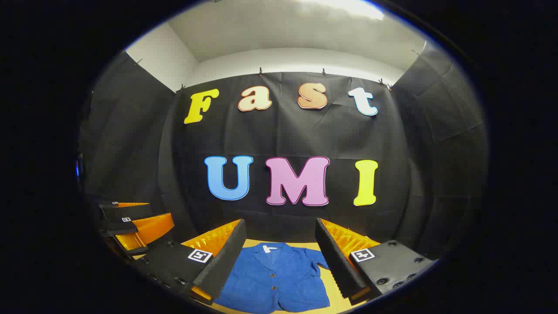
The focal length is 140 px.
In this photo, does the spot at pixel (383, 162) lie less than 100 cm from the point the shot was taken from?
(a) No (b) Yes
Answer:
b
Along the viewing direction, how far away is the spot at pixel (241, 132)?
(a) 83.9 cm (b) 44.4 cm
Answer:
a
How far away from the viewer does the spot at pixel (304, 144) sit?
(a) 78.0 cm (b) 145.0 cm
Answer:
a
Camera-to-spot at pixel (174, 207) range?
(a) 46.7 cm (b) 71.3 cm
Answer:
b
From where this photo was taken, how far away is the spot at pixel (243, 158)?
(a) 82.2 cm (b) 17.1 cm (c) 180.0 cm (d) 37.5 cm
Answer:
a
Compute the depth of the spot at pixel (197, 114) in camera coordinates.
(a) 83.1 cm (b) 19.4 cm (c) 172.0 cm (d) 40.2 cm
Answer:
a
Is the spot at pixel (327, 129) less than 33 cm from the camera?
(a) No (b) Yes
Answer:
a
